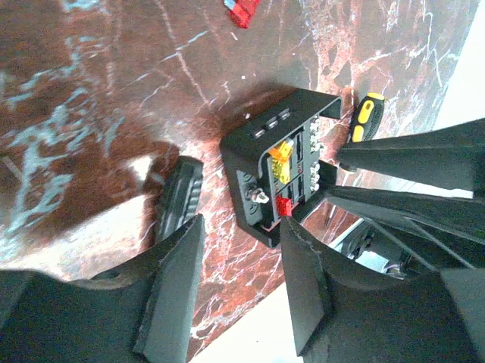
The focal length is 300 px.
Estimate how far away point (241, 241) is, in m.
0.239
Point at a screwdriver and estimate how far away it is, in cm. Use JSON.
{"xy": [369, 111], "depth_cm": 28.5}
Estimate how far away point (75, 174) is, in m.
0.125
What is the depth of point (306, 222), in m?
0.317
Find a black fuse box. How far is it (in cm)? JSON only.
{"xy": [290, 122], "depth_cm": 18.0}
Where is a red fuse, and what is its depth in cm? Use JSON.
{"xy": [283, 203], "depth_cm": 20.3}
